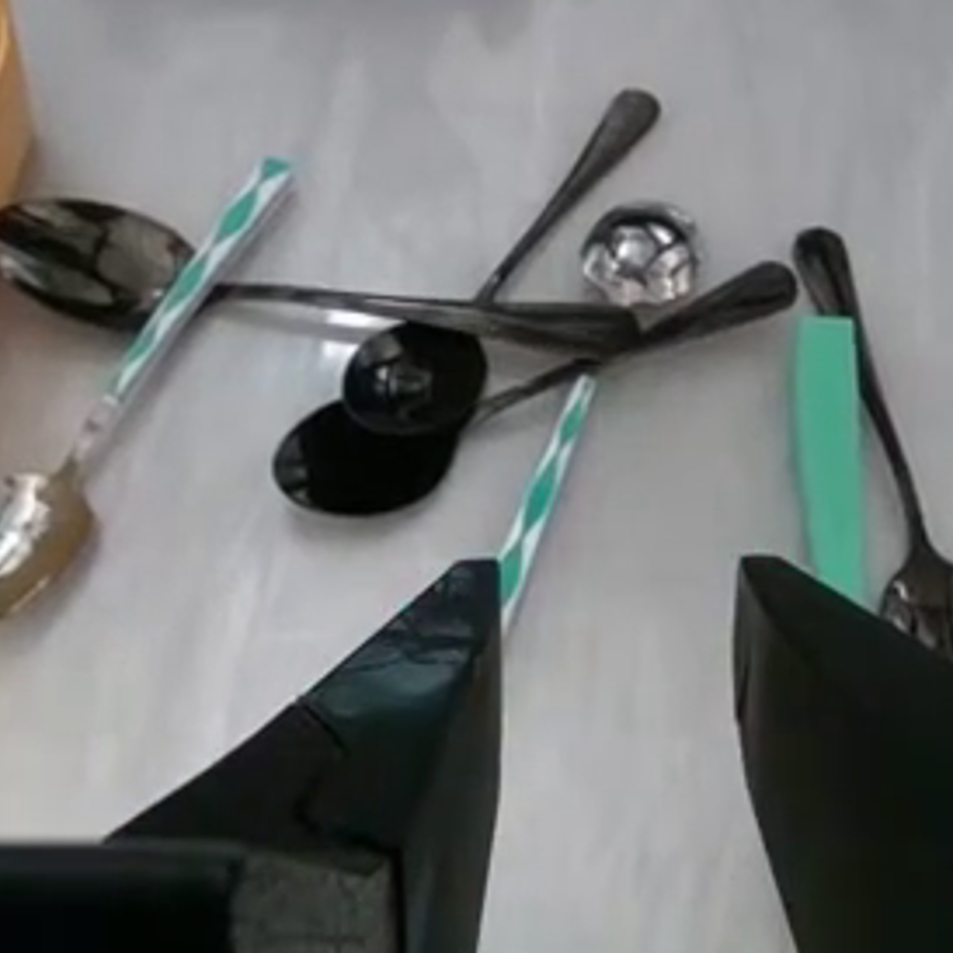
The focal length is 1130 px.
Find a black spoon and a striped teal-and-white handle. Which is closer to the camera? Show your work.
Black spoon: pixel (944, 603), depth ≈ 31.1 cm
Striped teal-and-white handle: pixel (262, 193), depth ≈ 37.0 cm
Compare the depths: 31.1 < 37.0
Closer to the camera: black spoon
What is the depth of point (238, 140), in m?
0.394
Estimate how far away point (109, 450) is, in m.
0.338
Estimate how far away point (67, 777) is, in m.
0.294
